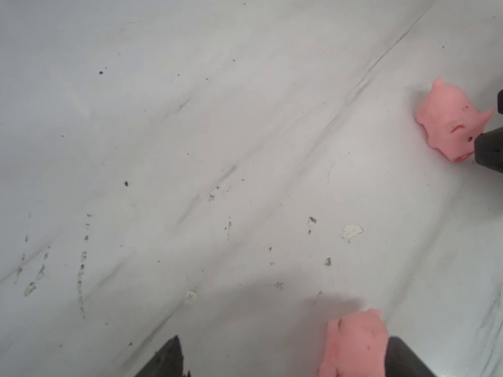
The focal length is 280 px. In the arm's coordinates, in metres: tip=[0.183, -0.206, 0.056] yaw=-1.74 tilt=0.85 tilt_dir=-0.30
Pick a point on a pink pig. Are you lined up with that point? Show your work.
Pink pig: pixel (448, 115)
Going straight down, the gripper lands at: (272, 341)
Gap right in the image ≈ 0.103 m
Gap up in the image ≈ 0.117 m
Image right, in the arm's axes = (cos(yaw), sin(yaw)) = (cos(-1.74), sin(-1.74)) = (-0.168, -0.986)
Image up, in the arm's axes = (-sin(yaw), cos(yaw)) = (0.986, -0.168)
Move = gap right × image right + gap up × image up = 0.103 × (-0.168, -0.986) + 0.117 × (0.986, -0.168) = (0.098, -0.121) m
Goal = tip + move = (0.183, -0.206) + (0.098, -0.121) = (0.281, -0.327) m
Length of the move = √(0.098² + (-0.121)²) = 0.156 m
Lined up (within 0.02 m)? 0.156 ≥ 0.02, so no
